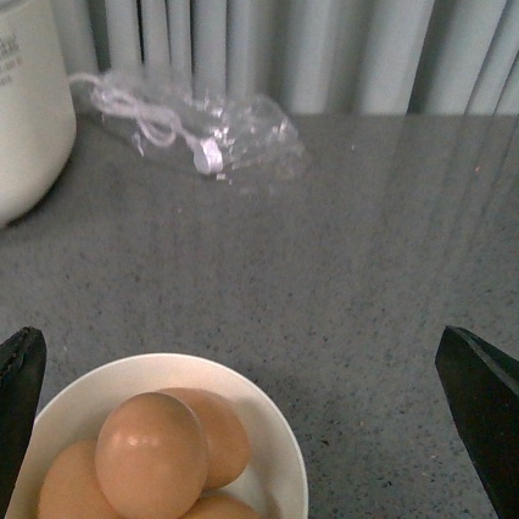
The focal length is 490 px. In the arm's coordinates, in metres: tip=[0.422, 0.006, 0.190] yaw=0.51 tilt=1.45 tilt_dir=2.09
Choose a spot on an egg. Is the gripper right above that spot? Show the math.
Egg: pixel (154, 451)
Going straight down, the gripper lands: below the image
Offset right in the image ≈ -0.023 m
Offset up in the image ≈ 0.020 m
Image right, in the arm's axes = (cos(yaw), sin(yaw)) = (cos(0.51), sin(0.51)) = (0.873, 0.488)
Image up, in the arm's axes = (-sin(yaw), cos(yaw)) = (-0.488, 0.873)
Move = offset right × image right + offset up × image up = -0.023 × (0.873, 0.488) + 0.020 × (-0.488, 0.873) = (-0.030, 0.006) m
Target = tip + move = (0.422, 0.006) + (-0.030, 0.006) = (0.392, 0.012) m
Length of the move = √((-0.030)² + 0.006²) = 0.031 m
Lined up (within 0.02 m)? 0.031 ≥ 0.02, so no
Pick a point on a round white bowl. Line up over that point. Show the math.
Round white bowl: pixel (272, 485)
Going straight down, the gripper lands: below the image
Offset right in the image ≈ 0.022 m
Offset up in the image ≈ 0.030 m
Image right, in the arm's axes = (cos(yaw), sin(yaw)) = (cos(0.51), sin(0.51)) = (0.873, 0.488)
Image up, in the arm's axes = (-sin(yaw), cos(yaw)) = (-0.488, 0.873)
Move = offset right × image right + offset up × image up = 0.022 × (0.873, 0.488) + 0.030 × (-0.488, 0.873) = (0.005, 0.037) m
Target = tip + move = (0.422, 0.006) + (0.005, 0.037) = (0.427, 0.043) m
Length of the move = √(0.005² + 0.037²) = 0.037 m
Lined up to begin with (within 0.02 m)? 0.037 ≥ 0.02, so no
